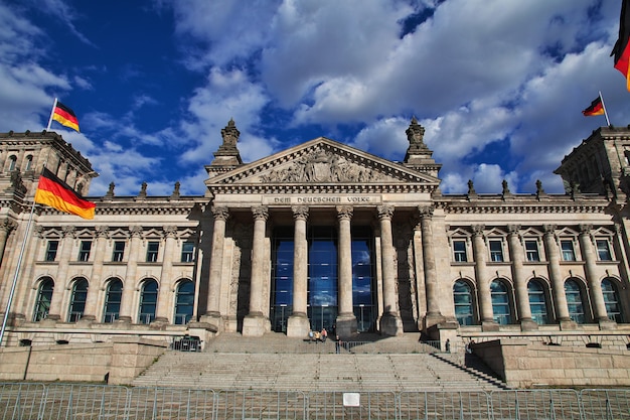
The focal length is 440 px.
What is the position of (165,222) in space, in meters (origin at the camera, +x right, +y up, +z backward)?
(-15.58, -1.26, -46.16)

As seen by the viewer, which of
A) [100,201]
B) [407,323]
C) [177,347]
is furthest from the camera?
[100,201]

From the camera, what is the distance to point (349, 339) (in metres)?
35.0

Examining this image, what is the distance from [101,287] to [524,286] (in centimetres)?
4173

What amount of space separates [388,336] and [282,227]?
15.8 meters

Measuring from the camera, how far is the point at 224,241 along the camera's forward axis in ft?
137

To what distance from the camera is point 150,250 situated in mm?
46250

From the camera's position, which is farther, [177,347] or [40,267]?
[40,267]

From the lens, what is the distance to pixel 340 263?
3841cm

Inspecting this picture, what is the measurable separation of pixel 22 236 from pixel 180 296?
1767 cm

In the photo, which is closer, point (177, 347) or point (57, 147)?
point (177, 347)

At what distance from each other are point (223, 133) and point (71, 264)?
2063cm

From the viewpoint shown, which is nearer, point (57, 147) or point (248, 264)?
point (248, 264)

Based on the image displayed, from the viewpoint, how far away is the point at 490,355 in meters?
25.2

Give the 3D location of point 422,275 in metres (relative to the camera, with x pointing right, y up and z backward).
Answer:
(9.83, -6.00, -40.62)

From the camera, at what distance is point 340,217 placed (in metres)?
39.6

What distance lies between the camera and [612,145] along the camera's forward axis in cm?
4806

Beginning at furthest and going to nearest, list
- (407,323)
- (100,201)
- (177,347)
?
(100,201) → (407,323) → (177,347)

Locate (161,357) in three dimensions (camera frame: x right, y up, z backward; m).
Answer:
(-9.49, -9.09, -27.39)

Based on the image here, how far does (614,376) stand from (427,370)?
9.84m

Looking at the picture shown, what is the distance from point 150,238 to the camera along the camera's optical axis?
152ft

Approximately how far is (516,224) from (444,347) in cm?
1806

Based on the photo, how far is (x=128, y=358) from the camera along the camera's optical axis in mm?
23938
